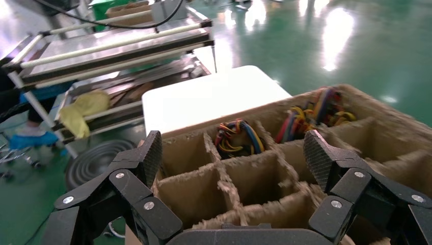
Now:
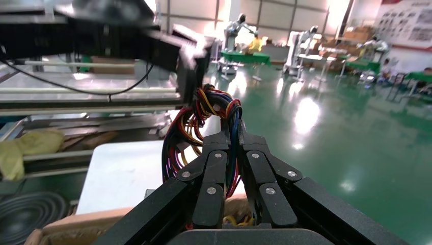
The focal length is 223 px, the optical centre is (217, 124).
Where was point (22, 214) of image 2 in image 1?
[103, 158]
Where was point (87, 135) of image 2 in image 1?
[127, 90]
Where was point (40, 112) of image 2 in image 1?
[83, 75]
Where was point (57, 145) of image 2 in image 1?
[106, 104]
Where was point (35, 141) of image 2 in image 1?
[87, 102]
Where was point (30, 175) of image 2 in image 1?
[94, 132]
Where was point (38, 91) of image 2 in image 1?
[76, 54]
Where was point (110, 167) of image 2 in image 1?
[161, 107]
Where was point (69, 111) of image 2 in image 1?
[107, 68]
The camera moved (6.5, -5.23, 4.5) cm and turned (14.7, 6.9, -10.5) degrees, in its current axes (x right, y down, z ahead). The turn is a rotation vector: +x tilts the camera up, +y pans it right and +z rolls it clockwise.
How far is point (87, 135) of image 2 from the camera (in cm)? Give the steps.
Match in image 1: (127, 90)
Lens distortion: small
Without the rotation = (127, 90) rotated by (-14.7, -6.9, 10.5) degrees = (99, 128)
Parallax in x = 99 − 87 = 12 px
Pixels from centre = 99 − 217 = -118 px
Depth = (focal length × move right − pixels from centre × move ahead) / parallax = (223 × 6.5 − (-118) × 4.5) / 12 = (1449.5 − (-531)) / 12 = 1980.5 / 12 = 165.0 cm
